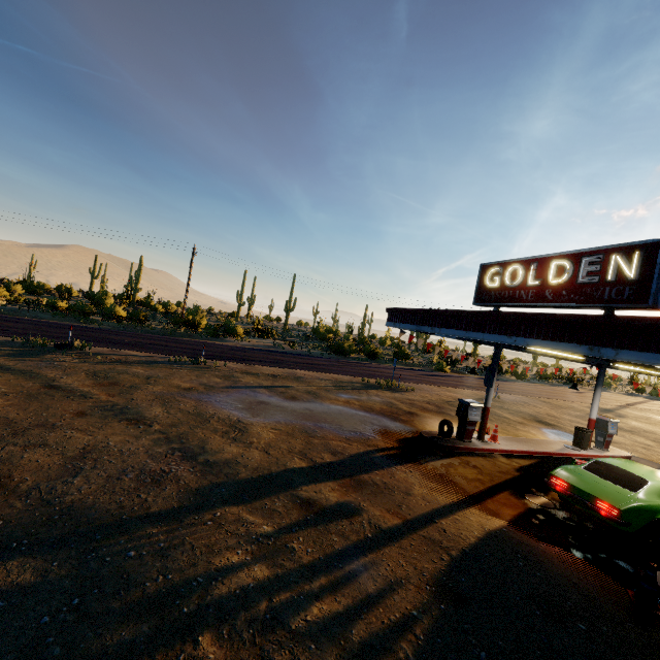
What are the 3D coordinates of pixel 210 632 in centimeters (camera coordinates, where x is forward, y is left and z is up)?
(385, 139, -353)

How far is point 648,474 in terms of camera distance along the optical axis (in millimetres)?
8148

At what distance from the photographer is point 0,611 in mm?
3691

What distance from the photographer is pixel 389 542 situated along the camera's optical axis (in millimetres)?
6023

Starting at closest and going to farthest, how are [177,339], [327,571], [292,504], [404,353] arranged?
[327,571], [292,504], [177,339], [404,353]

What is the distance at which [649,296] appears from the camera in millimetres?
7324

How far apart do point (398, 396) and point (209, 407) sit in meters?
11.2

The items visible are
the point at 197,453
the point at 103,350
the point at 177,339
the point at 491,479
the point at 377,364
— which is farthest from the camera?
the point at 377,364

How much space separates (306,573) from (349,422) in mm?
8044

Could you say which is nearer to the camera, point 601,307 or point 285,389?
point 601,307

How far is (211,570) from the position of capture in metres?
4.70

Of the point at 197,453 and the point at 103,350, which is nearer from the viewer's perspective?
the point at 197,453

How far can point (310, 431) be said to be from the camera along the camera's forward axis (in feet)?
36.5

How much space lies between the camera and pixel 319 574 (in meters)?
5.01

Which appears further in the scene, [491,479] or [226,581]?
[491,479]

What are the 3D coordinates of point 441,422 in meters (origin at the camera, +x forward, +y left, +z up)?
(12.62, -4.28, -3.53)

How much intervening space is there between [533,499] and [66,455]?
37.9ft

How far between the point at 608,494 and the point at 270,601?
7.99 metres

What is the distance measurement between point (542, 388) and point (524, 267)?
32969mm

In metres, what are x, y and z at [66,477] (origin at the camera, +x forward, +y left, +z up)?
(6.36, 5.07, -2.85)

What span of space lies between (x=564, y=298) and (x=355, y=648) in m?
9.29

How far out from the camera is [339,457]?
372 inches

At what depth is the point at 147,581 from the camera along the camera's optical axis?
438 centimetres
